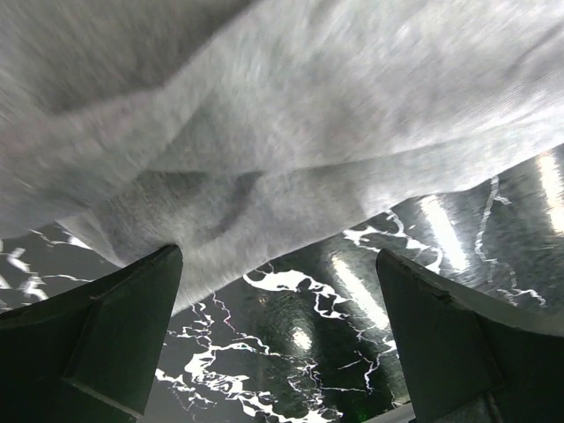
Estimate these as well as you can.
Operator: How far do I shift left or right to line up with the grey cloth at (238, 131)?
Robot: Left 1.4 cm.
Operator: Compute the distance along the gripper's forward axis from the finger tips to the grey cloth at (238, 131).
Robot: ~2.1 cm.
